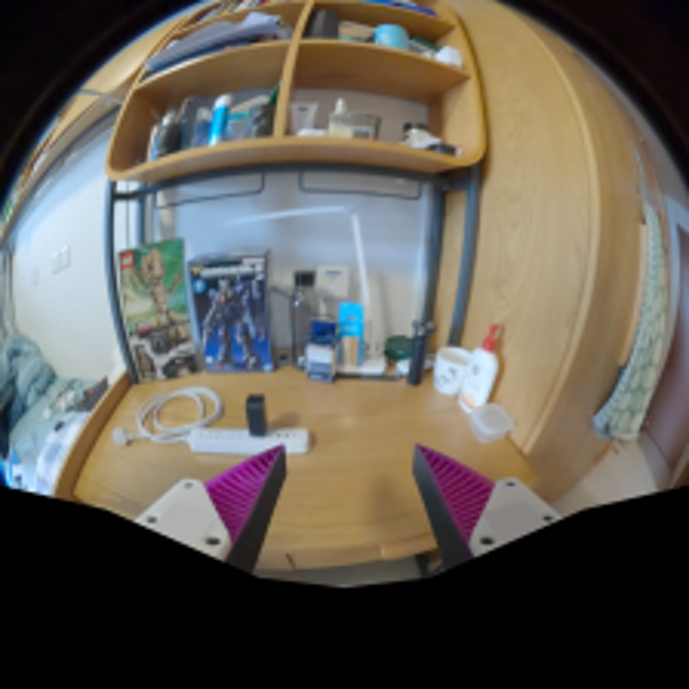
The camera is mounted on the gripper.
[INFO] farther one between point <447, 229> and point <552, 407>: point <447, 229>
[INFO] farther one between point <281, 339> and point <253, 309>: point <281, 339>
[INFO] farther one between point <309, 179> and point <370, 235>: point <370, 235>
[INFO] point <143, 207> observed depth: 54.1 cm
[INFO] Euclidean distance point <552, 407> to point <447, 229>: 55.0 cm
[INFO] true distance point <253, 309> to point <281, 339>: 23.6 cm
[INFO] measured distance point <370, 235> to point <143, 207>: 70.9 cm
